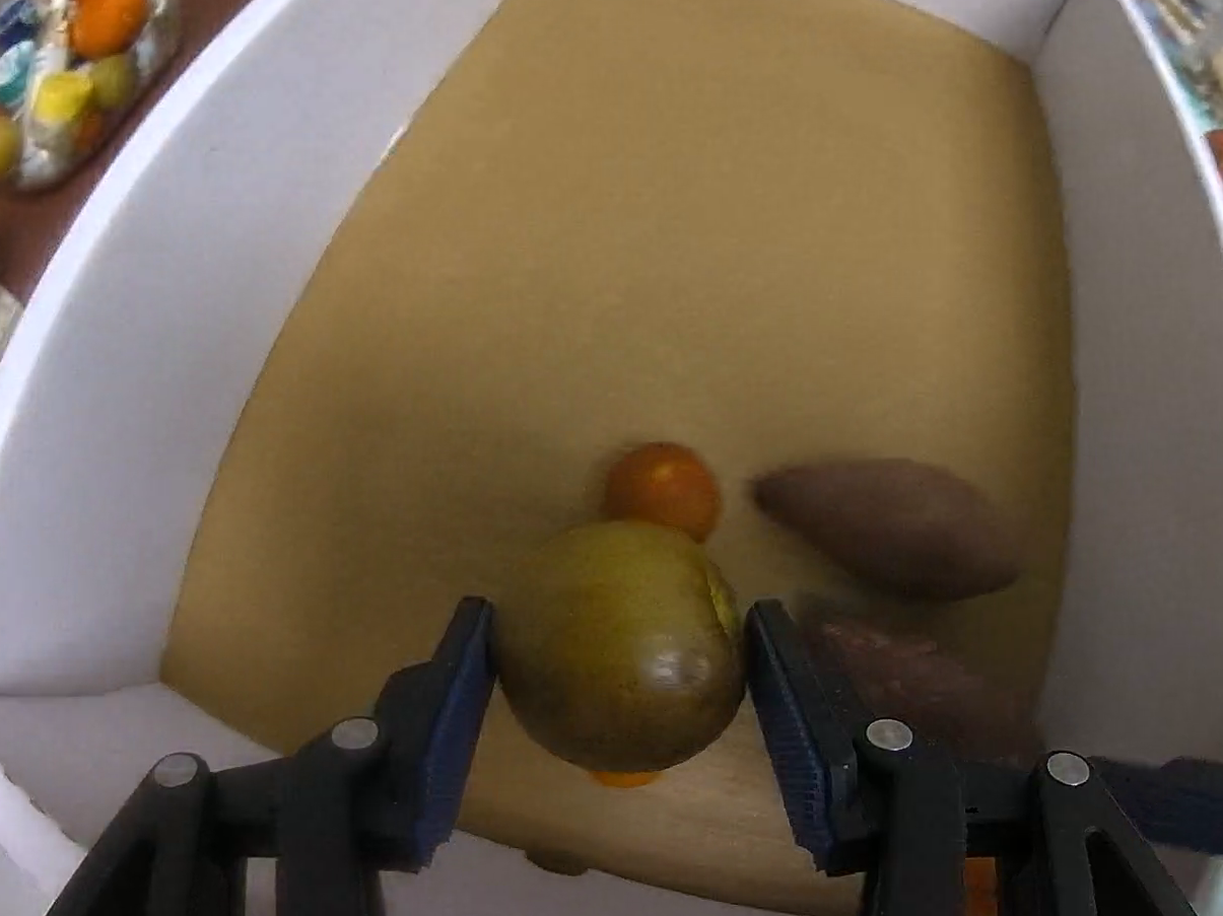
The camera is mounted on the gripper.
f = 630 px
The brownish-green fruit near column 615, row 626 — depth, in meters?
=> 0.09 meters
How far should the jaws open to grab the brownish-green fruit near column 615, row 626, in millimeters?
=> 40 millimeters
